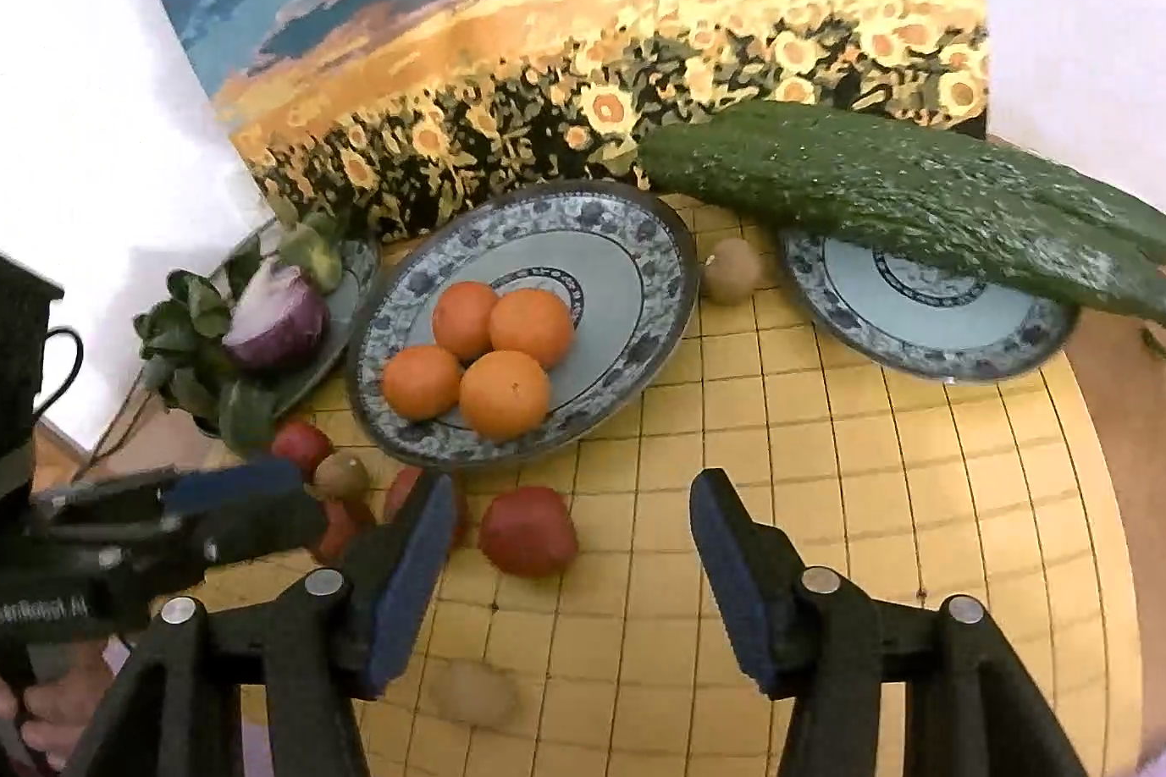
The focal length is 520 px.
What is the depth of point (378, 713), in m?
0.146
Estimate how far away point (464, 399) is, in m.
0.185
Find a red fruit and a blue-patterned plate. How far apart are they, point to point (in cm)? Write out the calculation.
Red fruit: pixel (528, 536), depth ~ 14.9 cm
Blue-patterned plate: pixel (604, 245), depth ~ 25.7 cm
Gap in the image plane ~ 11.1 cm
Depth gap = 25.7 - 14.9 = 10.8 cm
Distance = sqrt(gap in the image plane**2 + depth gap**2) = sqrt(11.1**2 + 10.8**2) = 15.5 cm
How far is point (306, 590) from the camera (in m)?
0.069
